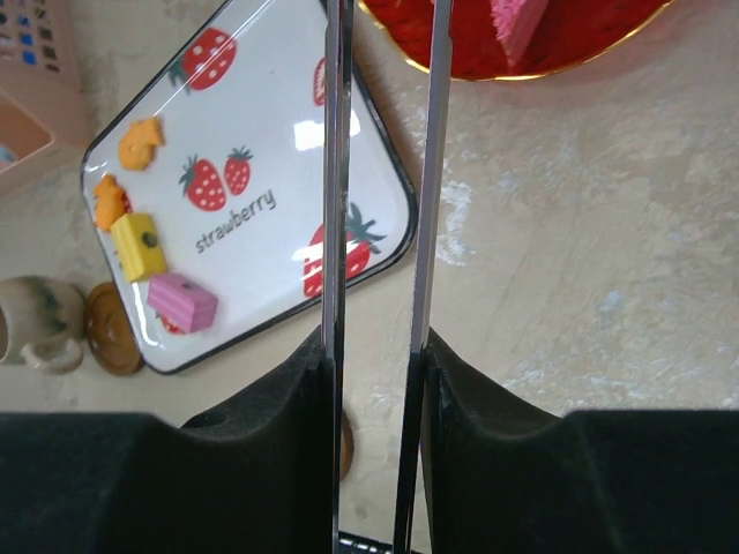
The pink cake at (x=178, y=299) won't move. To reach it, does the white strawberry tray at (x=232, y=189) go up or down in the image?
1) up
2) down
2) down
Is the pink cake narrow enough to fit between fingers that open to 3 cm?
1) No
2) Yes
1) No
